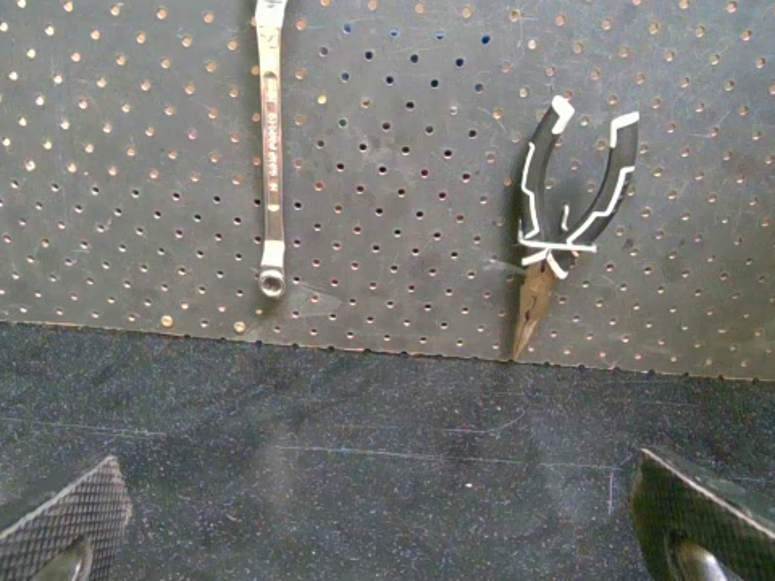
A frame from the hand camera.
> Ignoring left-right and up-down, how far ahead of the fingers along the gripper's axis is the wrench at (270, 146)? Reply in plain English.
Only counting the approach direction, the wrench at (270, 146) is forward of the fingertip plane by 24.0 cm.
> In the gripper's frame, what is the left/right and up/down move toward the wrench at (270, 146)? Reply in plain English.
Along its own axes, the gripper should go toward the wrench at (270, 146) by 7.2 cm to the left and 1.3 cm up.
